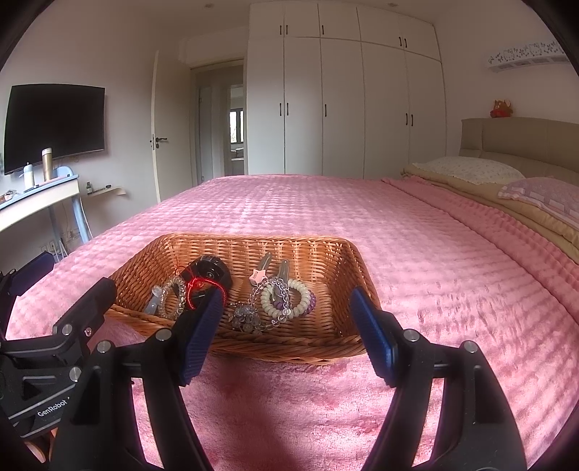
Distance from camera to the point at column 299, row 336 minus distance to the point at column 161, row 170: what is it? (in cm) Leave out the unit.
-183.2
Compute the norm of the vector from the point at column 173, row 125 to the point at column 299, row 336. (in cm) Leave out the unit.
274.4
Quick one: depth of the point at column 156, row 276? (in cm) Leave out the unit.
27.2
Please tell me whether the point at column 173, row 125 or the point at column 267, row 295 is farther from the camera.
point at column 173, row 125
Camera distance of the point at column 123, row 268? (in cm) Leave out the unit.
21.9
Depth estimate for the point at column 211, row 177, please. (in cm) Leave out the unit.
384.6
